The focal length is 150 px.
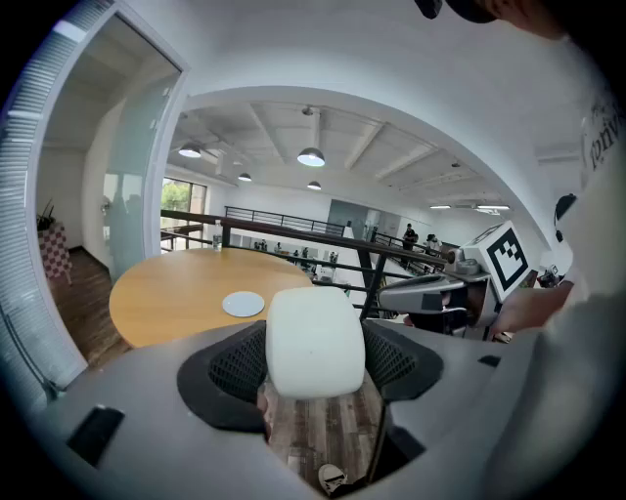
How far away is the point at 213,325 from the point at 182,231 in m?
6.31

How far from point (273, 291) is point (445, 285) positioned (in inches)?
24.51

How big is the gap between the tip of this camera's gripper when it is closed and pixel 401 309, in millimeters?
116

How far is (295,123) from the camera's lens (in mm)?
3455

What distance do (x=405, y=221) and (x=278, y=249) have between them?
21.614 feet

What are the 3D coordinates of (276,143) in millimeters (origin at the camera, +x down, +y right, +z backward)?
(-3780, -1294, -4506)

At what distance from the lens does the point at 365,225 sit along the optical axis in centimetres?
692.8

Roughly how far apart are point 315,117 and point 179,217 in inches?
137.34

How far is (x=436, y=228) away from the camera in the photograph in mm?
6742

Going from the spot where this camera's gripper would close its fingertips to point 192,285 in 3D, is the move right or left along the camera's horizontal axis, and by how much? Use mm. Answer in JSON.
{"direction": "left", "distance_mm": 524}

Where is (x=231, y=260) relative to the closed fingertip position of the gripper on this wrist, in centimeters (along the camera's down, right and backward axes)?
(2.0, -53.2, -76.8)

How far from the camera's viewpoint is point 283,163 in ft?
20.19

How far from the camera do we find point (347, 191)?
21.606 feet

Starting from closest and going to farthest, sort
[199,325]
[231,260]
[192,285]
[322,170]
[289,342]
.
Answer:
[289,342] → [199,325] → [192,285] → [231,260] → [322,170]

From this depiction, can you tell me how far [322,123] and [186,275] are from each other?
4767 millimetres

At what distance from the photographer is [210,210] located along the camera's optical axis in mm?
5888

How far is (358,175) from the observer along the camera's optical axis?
640.6 centimetres

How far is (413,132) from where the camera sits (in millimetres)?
2047

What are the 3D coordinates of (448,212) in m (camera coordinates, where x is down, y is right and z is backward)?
(-1.903, 7.040, -5.935)

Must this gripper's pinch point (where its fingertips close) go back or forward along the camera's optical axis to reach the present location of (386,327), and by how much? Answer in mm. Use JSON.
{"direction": "back", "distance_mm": 38}

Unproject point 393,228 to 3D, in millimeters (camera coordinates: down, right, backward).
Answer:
(-1073, 4138, -6951)

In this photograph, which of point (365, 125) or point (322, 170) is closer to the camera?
point (365, 125)

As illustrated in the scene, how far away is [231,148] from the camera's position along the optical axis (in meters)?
4.38

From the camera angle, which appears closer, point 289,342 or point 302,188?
point 289,342

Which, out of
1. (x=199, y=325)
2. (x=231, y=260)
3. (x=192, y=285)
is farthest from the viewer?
(x=231, y=260)

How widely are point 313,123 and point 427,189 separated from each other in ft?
19.00

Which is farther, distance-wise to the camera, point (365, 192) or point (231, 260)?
point (365, 192)
